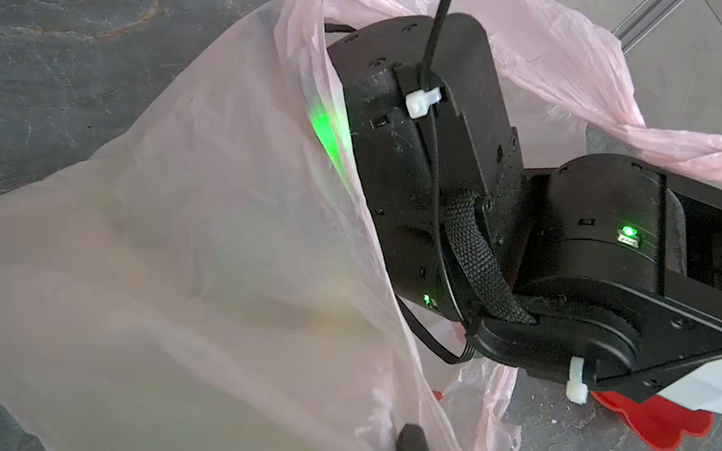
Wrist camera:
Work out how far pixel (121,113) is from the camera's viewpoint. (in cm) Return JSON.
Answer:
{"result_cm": 37.1}
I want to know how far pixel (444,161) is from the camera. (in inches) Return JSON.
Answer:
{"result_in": 5.1}
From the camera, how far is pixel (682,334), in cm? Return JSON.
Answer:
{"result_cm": 11.9}
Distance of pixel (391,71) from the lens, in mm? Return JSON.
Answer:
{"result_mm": 118}
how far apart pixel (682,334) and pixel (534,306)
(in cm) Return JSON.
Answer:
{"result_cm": 4.5}
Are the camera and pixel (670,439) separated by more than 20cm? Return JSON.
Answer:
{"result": true}
